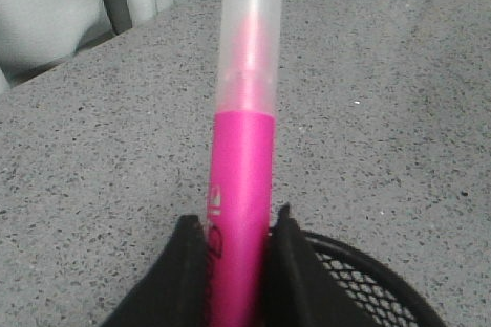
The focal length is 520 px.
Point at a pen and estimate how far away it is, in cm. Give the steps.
Location: (240, 181)
Edge pixels: (210, 174), (272, 178)
Span in pixels = sqrt((272 - 210)^2 + (178 - 174)^2) = 62 px
Actual span: about 1.4 cm
Distance = focal length * actual span / span in pixels = 520 * 1.4 / 62 = 11.7 cm
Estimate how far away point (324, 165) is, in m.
0.299
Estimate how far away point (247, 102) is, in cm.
11.8
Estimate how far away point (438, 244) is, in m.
0.262
